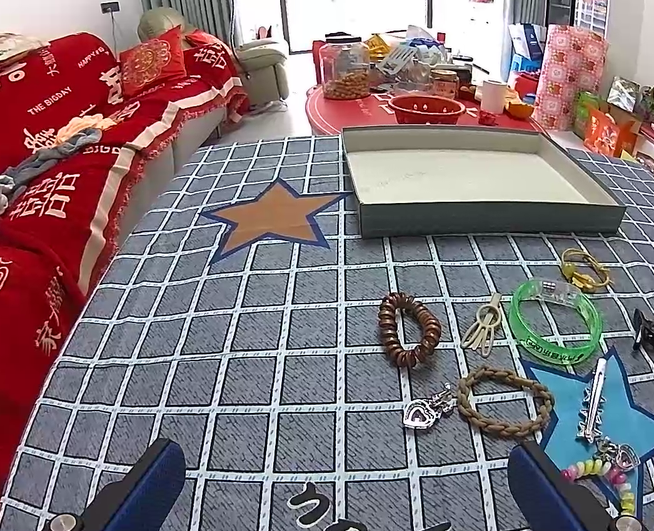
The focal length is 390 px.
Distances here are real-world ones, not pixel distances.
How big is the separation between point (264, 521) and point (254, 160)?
0.453 metres

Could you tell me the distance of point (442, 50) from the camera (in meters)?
1.259

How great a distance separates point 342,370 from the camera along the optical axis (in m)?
0.234

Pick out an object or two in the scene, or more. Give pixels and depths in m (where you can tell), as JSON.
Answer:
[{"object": "braided ring", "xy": [504, 401]}, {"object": "brown coil hair tie", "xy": [409, 330]}, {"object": "grey checked tablecloth", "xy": [277, 405], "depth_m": 0.218}, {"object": "green bangle", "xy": [556, 321]}, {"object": "empty grey tray", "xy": [484, 217], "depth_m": 0.327}]

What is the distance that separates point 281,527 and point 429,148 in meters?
0.470

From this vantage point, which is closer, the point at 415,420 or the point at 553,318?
the point at 415,420

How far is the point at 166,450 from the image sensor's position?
0.089m

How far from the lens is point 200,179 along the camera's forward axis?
0.486 meters

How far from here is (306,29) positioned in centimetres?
410.6

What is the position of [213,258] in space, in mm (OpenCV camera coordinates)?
(-102, -8, 339)

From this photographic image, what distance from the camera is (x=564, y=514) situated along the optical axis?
0.196ft

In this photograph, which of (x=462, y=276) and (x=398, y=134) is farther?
(x=398, y=134)

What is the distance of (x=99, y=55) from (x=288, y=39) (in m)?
3.068

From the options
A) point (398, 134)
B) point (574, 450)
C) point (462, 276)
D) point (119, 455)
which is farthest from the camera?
point (398, 134)

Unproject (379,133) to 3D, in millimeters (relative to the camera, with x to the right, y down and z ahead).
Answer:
(66, -176, 485)

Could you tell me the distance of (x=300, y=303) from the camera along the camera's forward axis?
0.285 meters

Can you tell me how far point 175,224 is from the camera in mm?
401

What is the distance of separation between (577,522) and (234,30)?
350.6 cm
